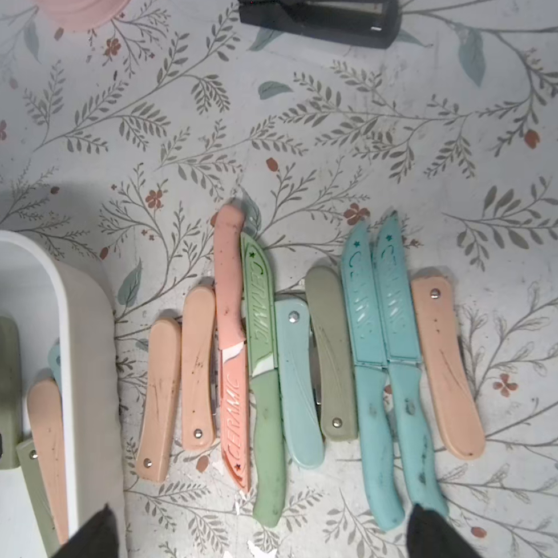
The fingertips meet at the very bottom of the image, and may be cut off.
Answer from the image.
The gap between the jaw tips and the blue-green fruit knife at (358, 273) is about 166 millimetres.
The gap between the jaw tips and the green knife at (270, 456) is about 144 millimetres.
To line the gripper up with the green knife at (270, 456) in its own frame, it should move 1 millimetre to the left and 90 millimetres down.
